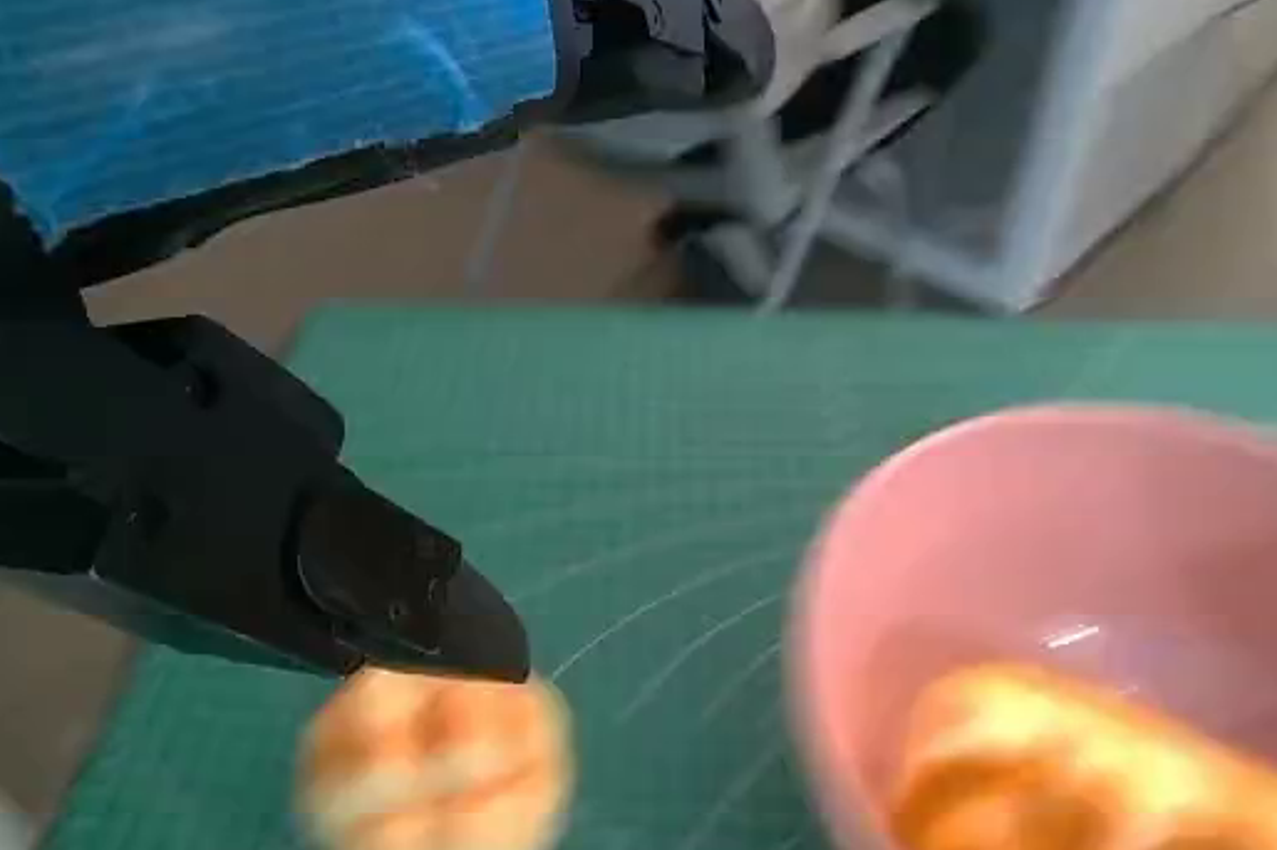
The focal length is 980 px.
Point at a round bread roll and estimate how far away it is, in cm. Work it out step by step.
Location: (430, 779)
Edge pixels: (299, 800), (563, 817)
Apparent size = sqrt((563 - 299)**2 + (817 - 800)**2) = 265 px
True size ~ 7.2 cm
Depth = focal length * true size / apparent size = 980 * 7.2 / 265 = 26.6 cm
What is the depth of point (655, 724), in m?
0.304
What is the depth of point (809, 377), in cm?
43.6
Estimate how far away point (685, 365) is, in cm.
44.4
